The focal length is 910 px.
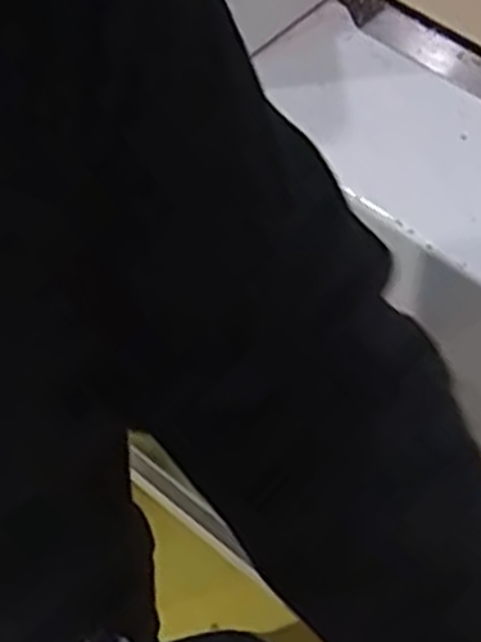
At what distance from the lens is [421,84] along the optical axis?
61.5 centimetres

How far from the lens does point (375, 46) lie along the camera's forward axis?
0.632 metres

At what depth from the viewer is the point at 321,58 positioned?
2.068ft

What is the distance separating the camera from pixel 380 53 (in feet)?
2.063

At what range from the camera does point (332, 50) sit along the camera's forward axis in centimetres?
63.0

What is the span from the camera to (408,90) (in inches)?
24.14

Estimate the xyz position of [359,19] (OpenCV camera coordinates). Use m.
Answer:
(0.084, -0.211, 0.652)

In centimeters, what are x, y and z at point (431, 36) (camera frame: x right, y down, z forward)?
(13.0, -19.2, 62.6)

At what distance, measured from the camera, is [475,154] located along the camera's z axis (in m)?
0.578

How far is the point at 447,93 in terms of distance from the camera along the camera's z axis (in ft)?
1.995

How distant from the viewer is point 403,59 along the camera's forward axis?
0.627 metres
